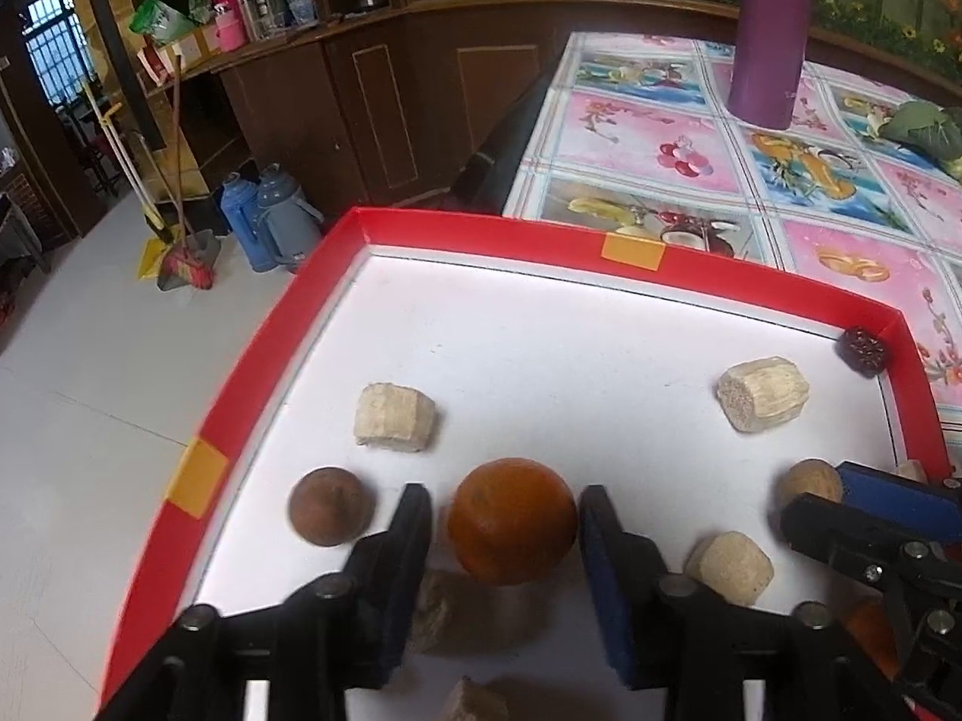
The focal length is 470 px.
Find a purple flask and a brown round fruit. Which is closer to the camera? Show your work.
Purple flask: at (774, 71), depth: about 28.4 cm
Brown round fruit: at (511, 521), depth: about 10.0 cm
Comparison: 10.0 < 28.4
Answer: brown round fruit
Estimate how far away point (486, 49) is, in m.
1.070
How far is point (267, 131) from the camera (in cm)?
122.6
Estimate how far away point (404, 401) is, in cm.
14.3
